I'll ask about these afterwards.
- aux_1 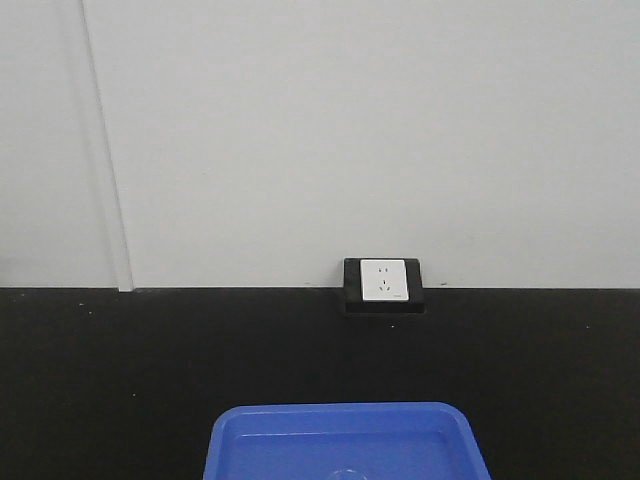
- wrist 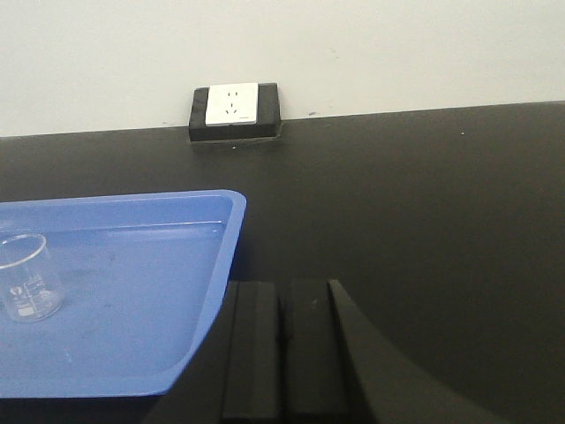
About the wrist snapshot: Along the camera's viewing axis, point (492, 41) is 28.0 inches out.
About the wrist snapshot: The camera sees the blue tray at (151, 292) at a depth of 15.0 inches.
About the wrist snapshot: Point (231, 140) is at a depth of 28.3 inches.
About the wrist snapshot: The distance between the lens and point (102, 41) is 29.9 inches.
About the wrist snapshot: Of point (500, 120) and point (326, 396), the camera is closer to point (326, 396).
